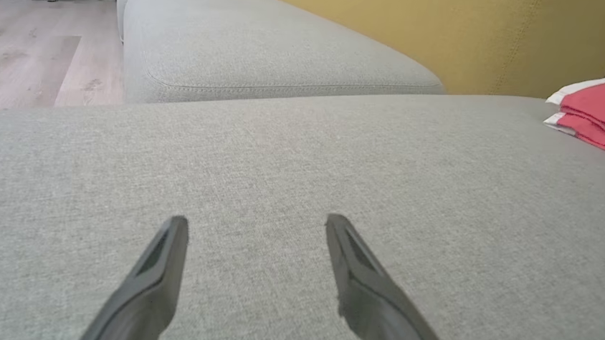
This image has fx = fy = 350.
does the spot at (x=580, y=230) sit closer to the lens than the spot at (x=477, y=46) does
(yes/no)
Answer:
Yes
Can you measure the spot at (x=477, y=46) to the spot at (x=391, y=191)? Use a full sentence.
Answer:
Between the spot at (x=477, y=46) and the spot at (x=391, y=191), the distance is 59.7 cm.
Checking: how far is the spot at (x=556, y=29) from my camera right now? Use a full sentence.
Answer:
From the viewpoint of this photo, the spot at (x=556, y=29) is 64.0 cm away.
distance camera the spot at (x=216, y=231)
Use a full sentence.
Answer:
Measured from the camera, the spot at (x=216, y=231) is 15.9 cm away.
At what distance from the camera does the spot at (x=225, y=205) appear? Use a full sentence.
Answer:
Looking through the camera, the spot at (x=225, y=205) is about 17.7 cm away.
